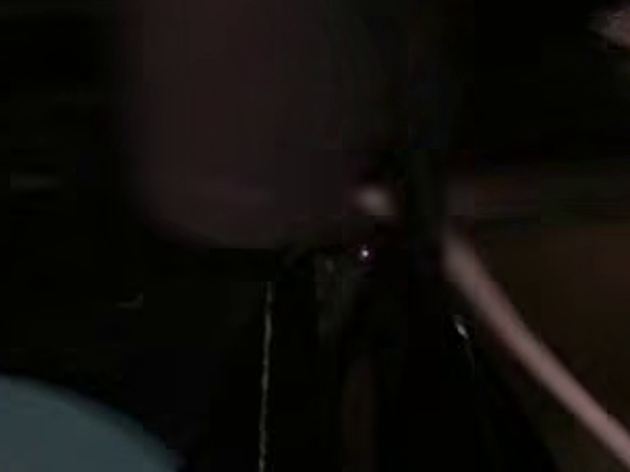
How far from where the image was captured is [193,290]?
0.330 metres

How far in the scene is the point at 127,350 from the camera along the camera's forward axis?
0.301m

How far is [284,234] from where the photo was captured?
338 millimetres

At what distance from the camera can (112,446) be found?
0.241 meters

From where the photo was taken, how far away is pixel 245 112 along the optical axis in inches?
11.85

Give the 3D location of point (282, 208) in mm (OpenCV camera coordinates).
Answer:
(-13, -11, 330)

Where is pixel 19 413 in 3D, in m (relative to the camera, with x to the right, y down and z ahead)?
(-0.088, 0.052, 0.250)

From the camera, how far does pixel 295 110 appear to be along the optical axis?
0.305 m

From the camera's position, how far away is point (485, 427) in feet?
0.248

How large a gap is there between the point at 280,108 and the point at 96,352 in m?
0.109

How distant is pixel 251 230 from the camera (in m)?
0.333

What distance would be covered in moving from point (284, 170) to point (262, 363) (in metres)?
0.241

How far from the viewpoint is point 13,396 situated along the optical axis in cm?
25.1

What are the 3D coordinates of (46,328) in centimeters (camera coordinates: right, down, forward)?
(-9.8, 3.3, 30.7)

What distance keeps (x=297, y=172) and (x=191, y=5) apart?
0.079 m
